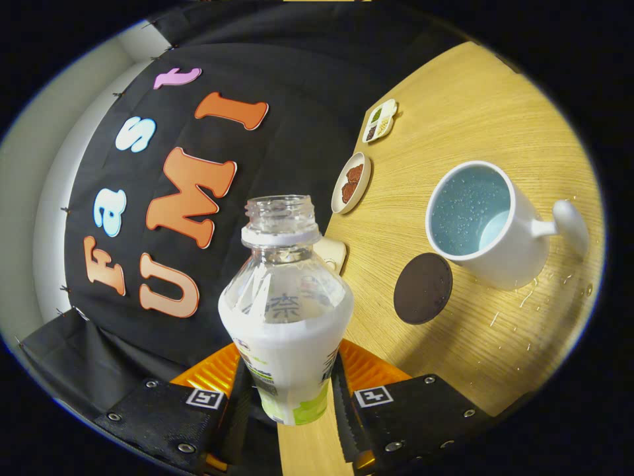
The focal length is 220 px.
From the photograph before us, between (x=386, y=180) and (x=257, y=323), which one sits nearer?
(x=257, y=323)

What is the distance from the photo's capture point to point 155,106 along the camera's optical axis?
519 mm

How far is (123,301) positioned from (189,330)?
1.106 ft

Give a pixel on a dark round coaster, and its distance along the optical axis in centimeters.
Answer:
(423,288), 22.1 centimeters

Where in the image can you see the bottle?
[286, 311]

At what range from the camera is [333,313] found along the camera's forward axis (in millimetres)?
81

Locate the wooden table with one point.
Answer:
(484, 112)

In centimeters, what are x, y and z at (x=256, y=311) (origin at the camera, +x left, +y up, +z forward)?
(2.2, -3.2, 7.5)

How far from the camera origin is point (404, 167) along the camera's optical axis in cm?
34.3

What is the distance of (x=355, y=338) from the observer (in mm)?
300

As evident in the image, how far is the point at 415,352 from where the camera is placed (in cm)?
18.9

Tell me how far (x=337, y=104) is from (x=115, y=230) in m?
1.009

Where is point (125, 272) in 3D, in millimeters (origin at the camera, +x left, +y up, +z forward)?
(743, -149, 592)

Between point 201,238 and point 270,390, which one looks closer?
point 270,390

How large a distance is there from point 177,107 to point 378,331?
38.75 inches

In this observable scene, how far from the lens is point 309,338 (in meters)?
0.073

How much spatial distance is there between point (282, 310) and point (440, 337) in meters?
0.190

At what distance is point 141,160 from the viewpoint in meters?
0.551

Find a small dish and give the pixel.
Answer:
(352, 182)

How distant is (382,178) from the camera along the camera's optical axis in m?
0.407

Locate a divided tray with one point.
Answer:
(380, 121)

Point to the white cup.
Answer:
(481,222)

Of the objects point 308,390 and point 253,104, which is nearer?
point 308,390
